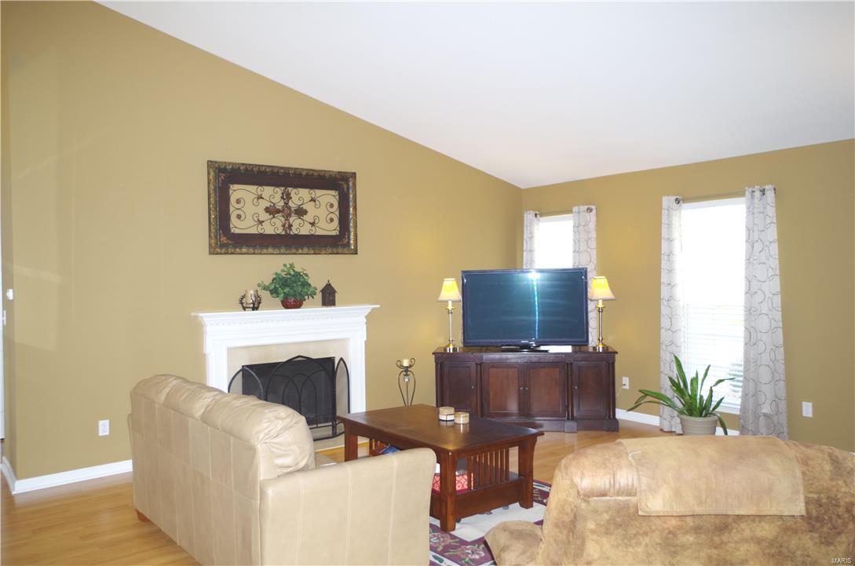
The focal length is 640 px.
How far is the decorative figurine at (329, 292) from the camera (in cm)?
582.1
